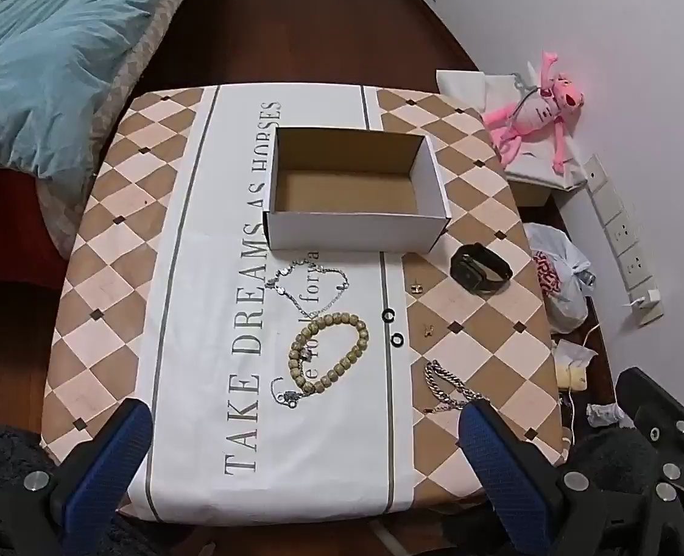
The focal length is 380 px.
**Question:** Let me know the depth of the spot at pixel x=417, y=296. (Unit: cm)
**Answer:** 39.5 centimeters.

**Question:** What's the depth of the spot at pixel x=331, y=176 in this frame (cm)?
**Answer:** 45.0 centimeters.

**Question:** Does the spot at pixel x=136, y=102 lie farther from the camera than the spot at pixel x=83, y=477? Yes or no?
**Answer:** Yes.

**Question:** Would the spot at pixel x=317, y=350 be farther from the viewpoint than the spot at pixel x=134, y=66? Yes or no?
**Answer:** No.

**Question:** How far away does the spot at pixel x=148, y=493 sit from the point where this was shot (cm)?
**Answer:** 27.1 centimeters.

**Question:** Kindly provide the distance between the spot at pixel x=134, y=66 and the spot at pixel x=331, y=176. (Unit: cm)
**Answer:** 51.1 centimeters.

